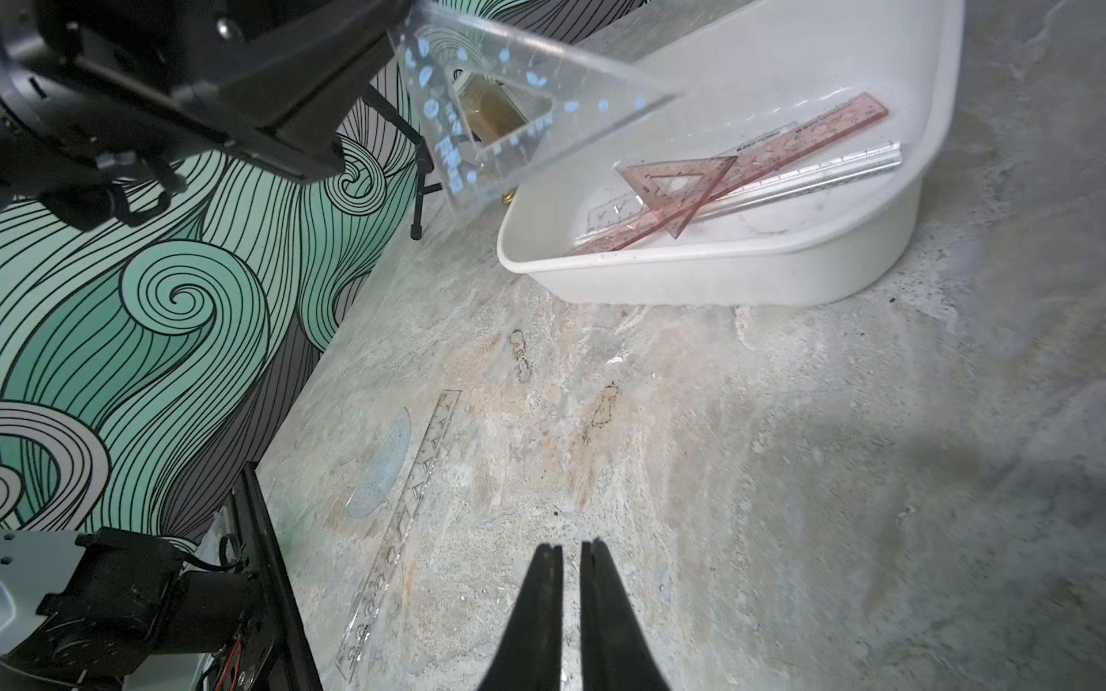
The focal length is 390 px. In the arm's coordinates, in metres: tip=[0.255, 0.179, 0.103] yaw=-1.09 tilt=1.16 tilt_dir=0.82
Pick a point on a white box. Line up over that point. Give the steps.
White box: at (837, 262)
Where the gripper would land: (713, 584)
Gap right in the image ≈ 0.082 m
Gap up in the image ≈ 0.101 m
Image right, in the arm's axes = (cos(yaw), sin(yaw)) = (cos(-1.09), sin(-1.09)) = (0.462, -0.887)
Image up, in the arm's axes = (-sin(yaw), cos(yaw)) = (0.887, 0.462)
Move = gap right × image right + gap up × image up = 0.082 × (0.462, -0.887) + 0.101 × (0.887, 0.462) = (0.127, -0.026) m
New position = tip + move = (0.255, 0.179) + (0.127, -0.026) = (0.382, 0.153) m
Length of the move = √(0.127² + (-0.026)²) = 0.130 m
Lined up to begin with (within 0.02 m)? 0.130 ≥ 0.02, so no
